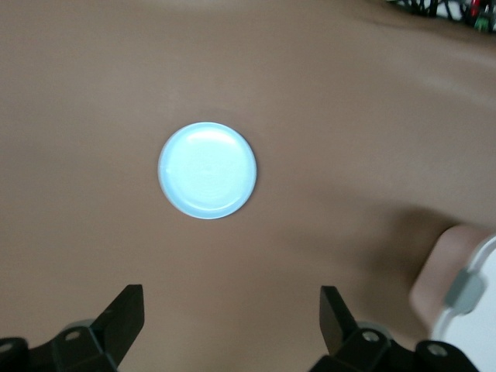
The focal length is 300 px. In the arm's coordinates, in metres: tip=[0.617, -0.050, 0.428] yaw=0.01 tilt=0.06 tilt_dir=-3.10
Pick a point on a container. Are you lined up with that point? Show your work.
Container: pixel (465, 294)
Where the gripper would land: (258, 201)
Error right in the picture ~ 0.303 m
Error up in the picture ~ -0.120 m
Picture right, in the arm's axes = (cos(yaw), sin(yaw)) = (cos(0.01), sin(0.01)) = (1.000, 0.010)
Picture up, in the arm's axes = (-sin(yaw), cos(yaw)) = (-0.010, 1.000)
Move = error right * picture right + error up * picture up = 0.303 * (1.000, 0.010) + (-0.120) * (-0.010, 1.000) = (0.304, -0.117) m
Goal = tip + move = (0.617, -0.050) + (0.304, -0.117) = (0.921, -0.167) m
Length of the move = sqrt(0.304**2 + (-0.117)**2) = 0.326 m
Lined up (within 0.02 m)? 0.326 >= 0.02, so no
